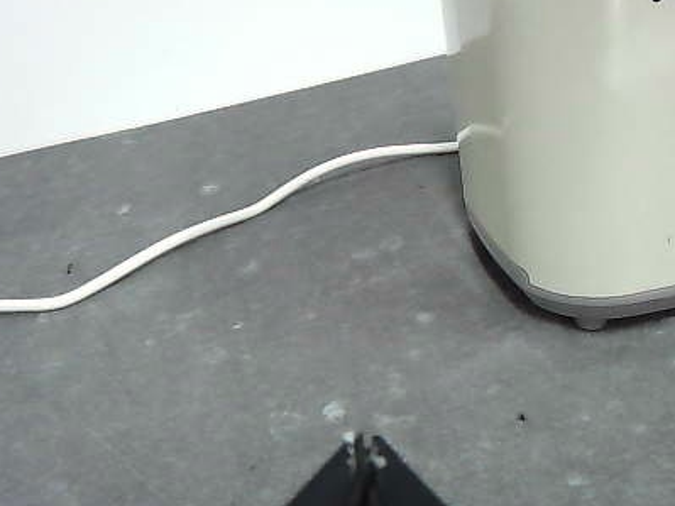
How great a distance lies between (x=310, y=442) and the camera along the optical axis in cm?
31.4

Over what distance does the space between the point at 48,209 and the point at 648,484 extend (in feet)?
1.61

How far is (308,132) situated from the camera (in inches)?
25.08

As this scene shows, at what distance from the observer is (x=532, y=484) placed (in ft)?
0.89

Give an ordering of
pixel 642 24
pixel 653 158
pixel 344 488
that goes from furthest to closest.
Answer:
pixel 653 158, pixel 642 24, pixel 344 488

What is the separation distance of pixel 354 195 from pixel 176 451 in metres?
0.24

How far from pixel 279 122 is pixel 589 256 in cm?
40.9

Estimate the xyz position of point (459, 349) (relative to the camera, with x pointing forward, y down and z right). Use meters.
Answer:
(0.347, 0.044, 0.056)

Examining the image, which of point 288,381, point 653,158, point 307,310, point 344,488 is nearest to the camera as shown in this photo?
point 344,488

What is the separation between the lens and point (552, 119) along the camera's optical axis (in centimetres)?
29.1

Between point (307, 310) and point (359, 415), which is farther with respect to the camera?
point (307, 310)

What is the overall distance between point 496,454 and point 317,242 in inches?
8.32

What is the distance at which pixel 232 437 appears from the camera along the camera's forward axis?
32.7 cm

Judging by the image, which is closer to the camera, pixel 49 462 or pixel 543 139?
pixel 543 139

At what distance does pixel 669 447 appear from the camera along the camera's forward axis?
272mm

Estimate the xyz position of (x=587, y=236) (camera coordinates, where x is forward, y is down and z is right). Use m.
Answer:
(0.306, -0.007, 0.100)

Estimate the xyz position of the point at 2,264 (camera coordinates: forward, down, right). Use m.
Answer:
(0.532, 0.009, -0.227)

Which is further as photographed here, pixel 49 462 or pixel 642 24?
pixel 49 462

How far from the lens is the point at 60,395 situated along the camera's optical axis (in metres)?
0.38

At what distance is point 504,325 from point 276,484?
131mm

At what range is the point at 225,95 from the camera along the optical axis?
74.9 centimetres

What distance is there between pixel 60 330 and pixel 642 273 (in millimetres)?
311

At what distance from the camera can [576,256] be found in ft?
1.03
